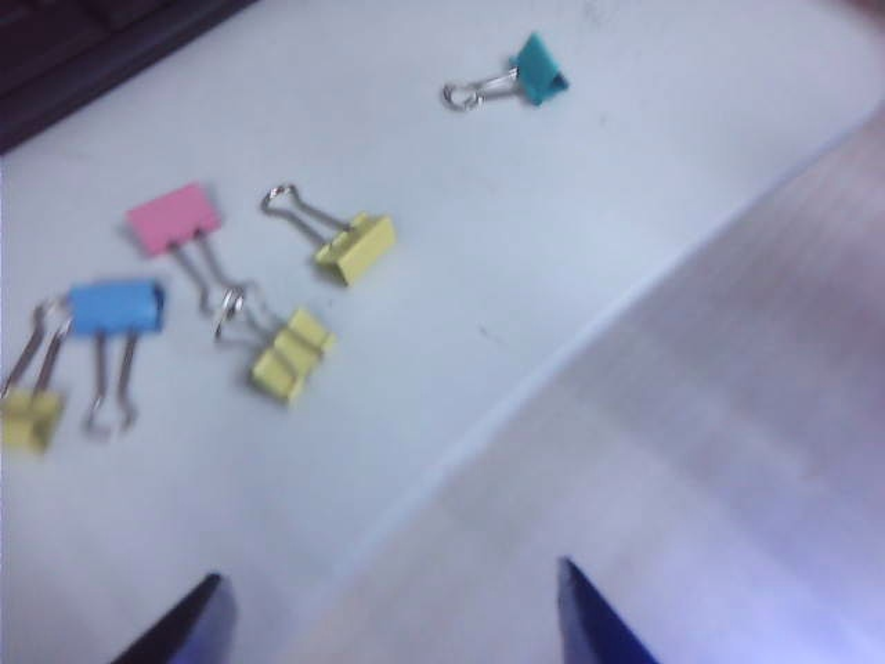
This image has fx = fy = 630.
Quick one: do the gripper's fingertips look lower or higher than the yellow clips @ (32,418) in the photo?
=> Lower.
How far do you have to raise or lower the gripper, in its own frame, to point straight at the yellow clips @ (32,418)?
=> Down by 0.030 metres.
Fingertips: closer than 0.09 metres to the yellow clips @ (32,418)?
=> No.
